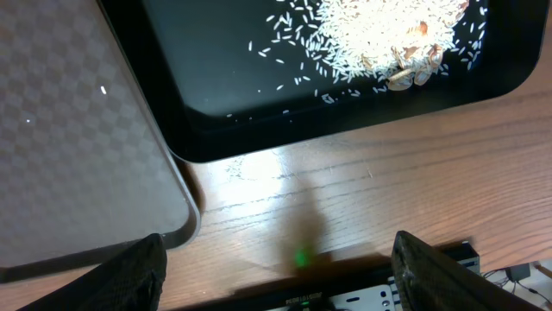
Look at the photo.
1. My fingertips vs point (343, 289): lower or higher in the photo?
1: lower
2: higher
2: higher
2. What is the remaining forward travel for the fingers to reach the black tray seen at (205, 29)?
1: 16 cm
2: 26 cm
1: 16 cm
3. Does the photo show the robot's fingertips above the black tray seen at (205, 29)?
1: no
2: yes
1: no
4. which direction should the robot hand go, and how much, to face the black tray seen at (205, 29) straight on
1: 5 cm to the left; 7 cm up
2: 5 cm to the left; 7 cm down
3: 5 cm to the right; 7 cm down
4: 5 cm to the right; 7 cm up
1: 5 cm to the left; 7 cm up
